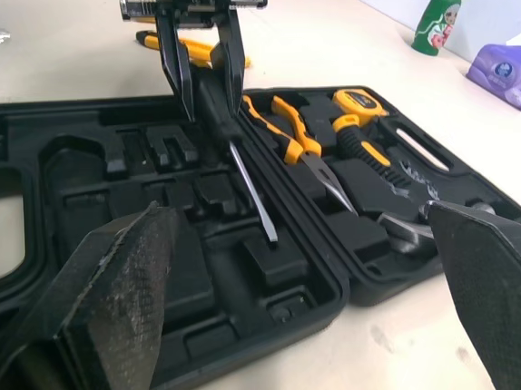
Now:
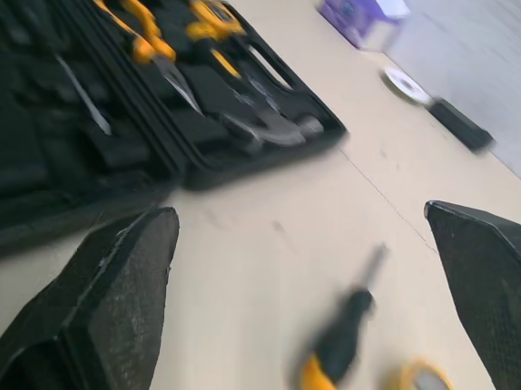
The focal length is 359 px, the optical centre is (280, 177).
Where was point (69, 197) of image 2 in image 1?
[231, 321]
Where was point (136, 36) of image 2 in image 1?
[288, 139]
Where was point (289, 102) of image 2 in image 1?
[450, 188]
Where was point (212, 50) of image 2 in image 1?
[359, 140]
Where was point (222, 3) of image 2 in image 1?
[364, 89]
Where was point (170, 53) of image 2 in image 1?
[319, 150]
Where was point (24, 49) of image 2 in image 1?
[194, 166]
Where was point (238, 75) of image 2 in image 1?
[389, 164]
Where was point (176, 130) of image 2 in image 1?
[333, 238]
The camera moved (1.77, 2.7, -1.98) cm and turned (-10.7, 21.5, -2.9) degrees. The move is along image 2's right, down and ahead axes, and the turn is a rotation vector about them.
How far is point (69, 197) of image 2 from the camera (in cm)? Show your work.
Same point in image 1: (231, 321)
Lens distortion: small
Without the rotation = (231, 321) rotated by (10.7, -21.5, 2.9) degrees = (80, 254)
Shift in y = 254 - 197 = 57 px
Pixels from centre = 254 - 177 = 77 px
Depth = (focal length * move down - pixels from centre * move ahead) / shift = (359 * 2.7 - 77 * (-1.98)) / 57 = (969.3 - (-152.46)) / 57 = 1121.76 / 57 = 19.7 cm
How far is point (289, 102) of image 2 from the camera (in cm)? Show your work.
Same point in image 1: (450, 188)
Lens distortion: small
Without the rotation = (450, 188) rotated by (10.7, -21.5, 2.9) degrees = (306, 127)
Shift in y = 127 - 102 = 25 px
Pixels from centre = 127 - 177 = -50 px
Depth = (focal length * move down - pixels from centre * move ahead) / shift = (359 * 2.7 - (-50) * (-1.98)) / 25 = (969.3 - 99) / 25 = 870.3 / 25 = 34.8 cm
